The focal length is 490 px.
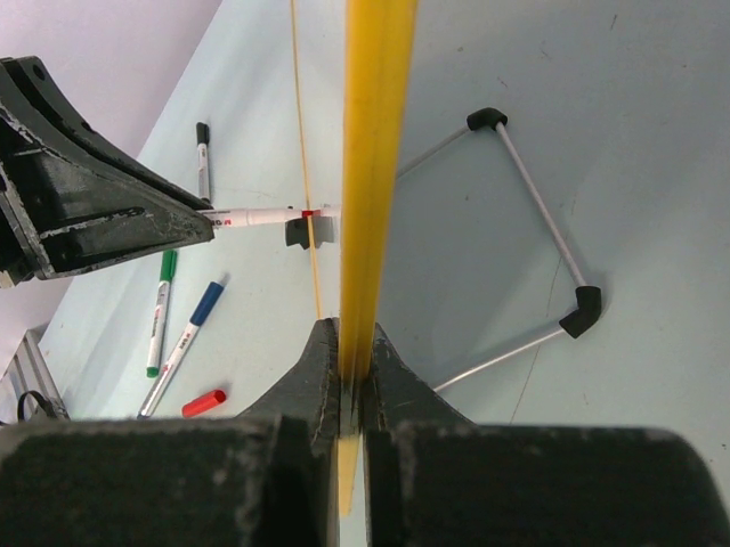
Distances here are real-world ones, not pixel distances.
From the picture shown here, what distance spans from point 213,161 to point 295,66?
13.7 centimetres

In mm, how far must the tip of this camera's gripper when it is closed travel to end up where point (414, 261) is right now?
157

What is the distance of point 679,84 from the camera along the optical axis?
236 mm

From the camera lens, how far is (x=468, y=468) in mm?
33

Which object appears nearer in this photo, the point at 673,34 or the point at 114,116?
the point at 673,34

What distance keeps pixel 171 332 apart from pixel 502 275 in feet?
1.09

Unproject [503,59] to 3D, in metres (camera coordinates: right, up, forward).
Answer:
(0.088, 0.137, 0.314)

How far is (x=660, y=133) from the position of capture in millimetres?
233

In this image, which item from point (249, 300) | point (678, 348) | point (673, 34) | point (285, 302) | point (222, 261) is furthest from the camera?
point (222, 261)

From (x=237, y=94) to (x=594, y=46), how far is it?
410 millimetres

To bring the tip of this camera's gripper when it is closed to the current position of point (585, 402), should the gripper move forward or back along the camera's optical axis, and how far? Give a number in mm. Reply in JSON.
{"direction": "forward", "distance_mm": 62}

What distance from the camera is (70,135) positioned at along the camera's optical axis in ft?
0.79

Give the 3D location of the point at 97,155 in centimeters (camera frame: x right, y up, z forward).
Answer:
(-13.5, 6.0, 24.4)

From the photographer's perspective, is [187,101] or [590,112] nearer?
[590,112]

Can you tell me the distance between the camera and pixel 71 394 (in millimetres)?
557

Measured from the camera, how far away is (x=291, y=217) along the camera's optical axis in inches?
10.65

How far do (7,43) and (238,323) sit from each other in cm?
54.4

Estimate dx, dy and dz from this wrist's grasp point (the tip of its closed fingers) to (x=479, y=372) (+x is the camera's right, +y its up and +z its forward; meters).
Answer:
(0.061, -0.032, 0.098)

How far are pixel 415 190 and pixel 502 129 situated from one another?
0.07 m

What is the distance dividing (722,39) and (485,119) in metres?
0.12

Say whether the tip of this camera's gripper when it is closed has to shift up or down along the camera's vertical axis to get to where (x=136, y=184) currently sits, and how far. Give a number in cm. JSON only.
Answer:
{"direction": "up", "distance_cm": 6.2}

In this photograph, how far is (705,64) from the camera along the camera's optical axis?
231 millimetres

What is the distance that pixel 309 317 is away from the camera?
1.132 ft

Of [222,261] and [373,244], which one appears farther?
[222,261]

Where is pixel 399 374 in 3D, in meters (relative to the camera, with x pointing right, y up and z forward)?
(0.007, -0.020, 0.099)

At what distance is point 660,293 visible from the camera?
20.8 centimetres

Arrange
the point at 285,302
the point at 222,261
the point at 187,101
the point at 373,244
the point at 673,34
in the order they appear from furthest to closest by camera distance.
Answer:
1. the point at 187,101
2. the point at 222,261
3. the point at 285,302
4. the point at 673,34
5. the point at 373,244
